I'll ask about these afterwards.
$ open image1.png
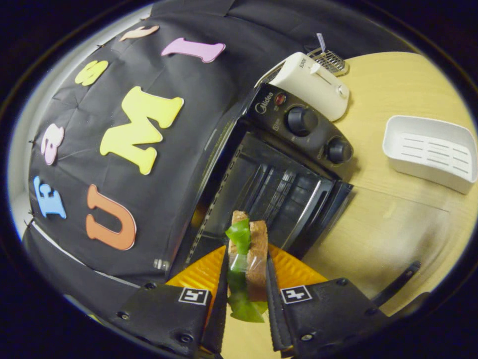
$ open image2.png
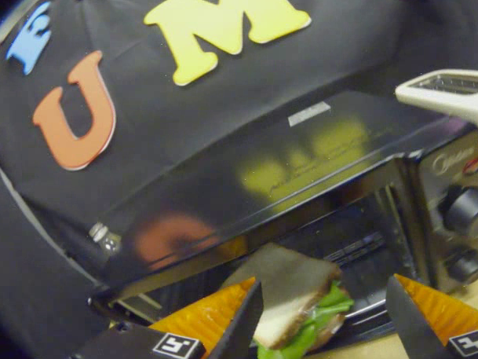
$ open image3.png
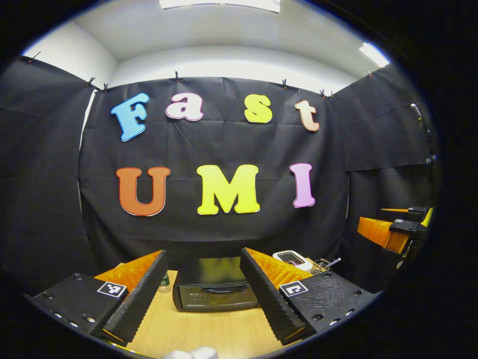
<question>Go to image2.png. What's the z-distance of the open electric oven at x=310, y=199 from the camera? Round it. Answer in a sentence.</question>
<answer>The open electric oven at x=310, y=199 sits 14 cm from the camera.</answer>
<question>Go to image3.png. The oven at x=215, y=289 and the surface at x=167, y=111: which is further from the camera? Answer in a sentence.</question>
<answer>Comparing the oven at x=215, y=289 with the surface at x=167, y=111, the object at greater depth is the surface at x=167, y=111.</answer>
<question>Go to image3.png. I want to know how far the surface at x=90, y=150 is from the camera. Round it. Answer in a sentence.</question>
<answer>The depth of the surface at x=90, y=150 is 59 cm.</answer>
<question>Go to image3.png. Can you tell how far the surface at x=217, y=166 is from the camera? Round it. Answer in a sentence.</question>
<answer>The camera is separated from the surface at x=217, y=166 by 85 cm.</answer>
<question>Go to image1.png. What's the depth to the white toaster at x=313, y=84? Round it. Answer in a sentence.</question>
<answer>The depth of the white toaster at x=313, y=84 is 23 cm.</answer>
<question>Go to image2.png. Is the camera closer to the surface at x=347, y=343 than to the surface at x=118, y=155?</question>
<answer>yes</answer>
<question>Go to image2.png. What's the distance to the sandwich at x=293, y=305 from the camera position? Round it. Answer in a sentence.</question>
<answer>Along the camera's viewing axis, the sandwich at x=293, y=305 is 21 cm out.</answer>
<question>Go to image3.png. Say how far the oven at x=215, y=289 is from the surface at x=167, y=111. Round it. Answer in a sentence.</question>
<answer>From the oven at x=215, y=289 to the surface at x=167, y=111 it is 100 cm.</answer>
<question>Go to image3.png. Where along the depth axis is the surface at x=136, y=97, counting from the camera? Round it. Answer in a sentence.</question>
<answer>The distance from the camera to the surface at x=136, y=97 is 73 cm.</answer>
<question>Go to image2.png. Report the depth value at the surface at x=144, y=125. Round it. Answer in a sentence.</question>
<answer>The surface at x=144, y=125 appears at a camera distance of 61 cm.</answer>
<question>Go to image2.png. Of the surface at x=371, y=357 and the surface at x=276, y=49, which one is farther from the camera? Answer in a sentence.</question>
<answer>For the surface at x=276, y=49 versus the surface at x=371, y=357, the deeper object is the surface at x=276, y=49.</answer>
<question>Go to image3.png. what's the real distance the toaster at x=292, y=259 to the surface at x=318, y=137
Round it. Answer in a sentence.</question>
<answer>The toaster at x=292, y=259 and the surface at x=318, y=137 sit about 85 cm from each other.</answer>
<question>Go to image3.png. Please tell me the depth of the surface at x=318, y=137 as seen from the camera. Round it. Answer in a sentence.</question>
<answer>The range from the camera to the surface at x=318, y=137 is 95 cm.</answer>
